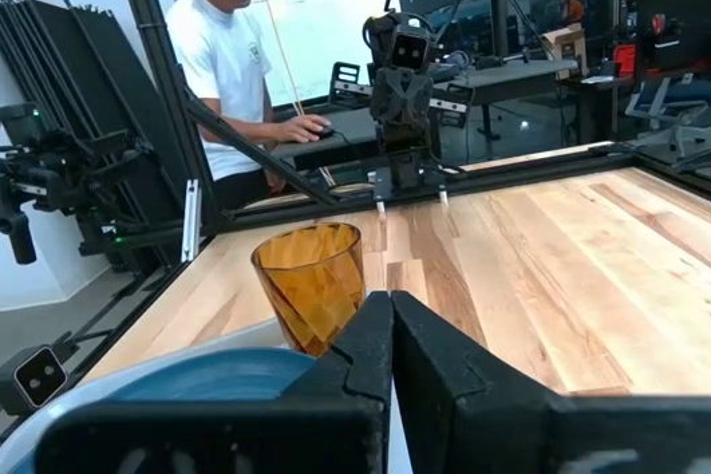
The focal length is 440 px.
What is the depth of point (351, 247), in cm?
32.7
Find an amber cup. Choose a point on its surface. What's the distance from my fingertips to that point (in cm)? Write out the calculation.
Where the fingertips would meet: pixel (392, 309), depth: about 10.9 cm
Amber cup: pixel (304, 300), depth: about 32.4 cm
Forward = object depth - fingertip depth = 32.4 - 10.9 = 21.5 cm
Right of the fingertips: about -4.4 cm
Down from the fingertips: about 3.0 cm
Total distance = sqrt(forward^2 + right^2 + down^2) = sqrt(21.5^2 + (-4.4)^2 + 3.0^2) = 22.1 cm
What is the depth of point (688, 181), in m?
0.587
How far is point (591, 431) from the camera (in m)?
0.035
